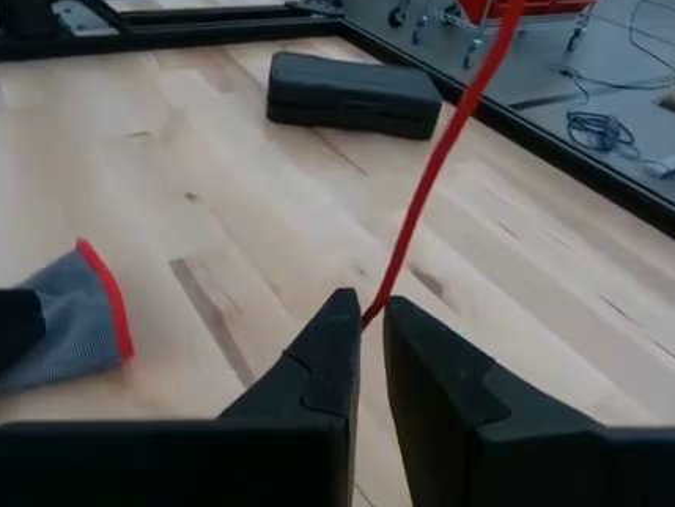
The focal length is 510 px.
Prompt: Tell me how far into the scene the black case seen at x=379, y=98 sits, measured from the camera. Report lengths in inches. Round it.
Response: 18 in

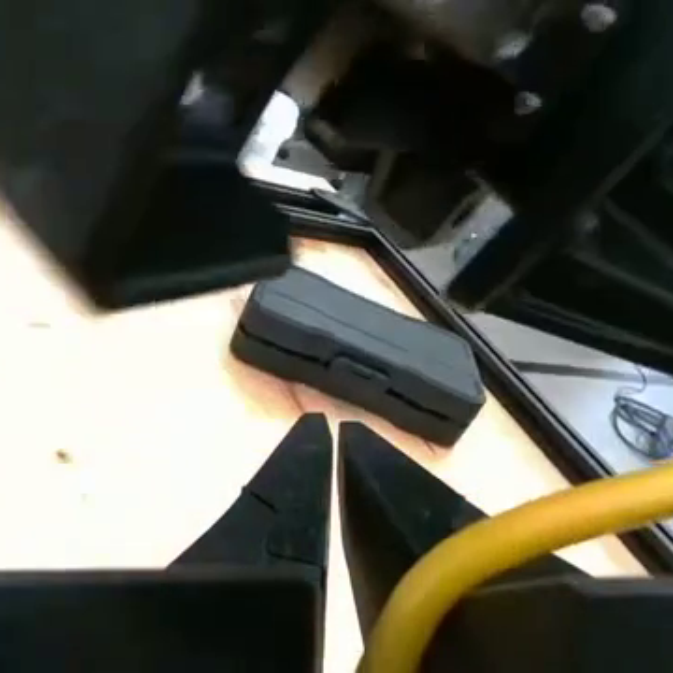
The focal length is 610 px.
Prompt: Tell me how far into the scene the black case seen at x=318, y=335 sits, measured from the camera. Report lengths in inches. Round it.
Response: 14 in

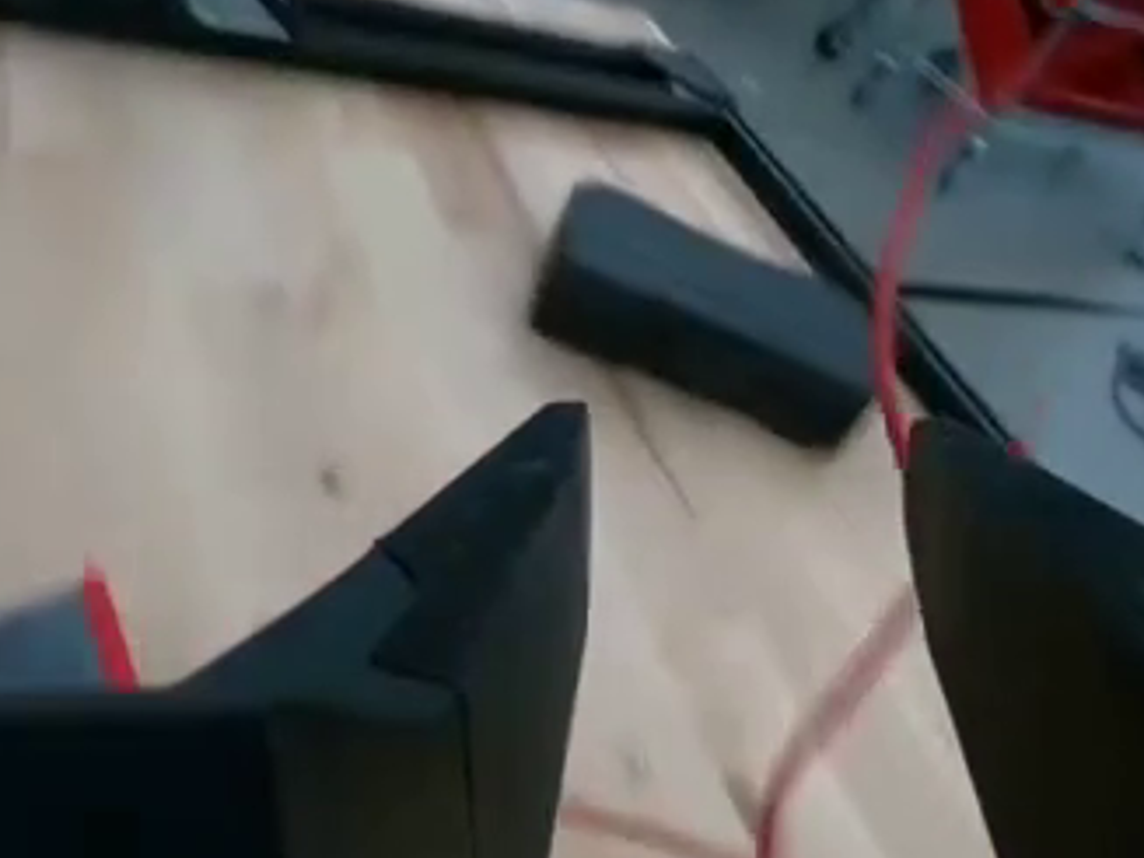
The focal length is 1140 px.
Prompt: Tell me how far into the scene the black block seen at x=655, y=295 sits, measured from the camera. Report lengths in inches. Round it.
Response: 19 in

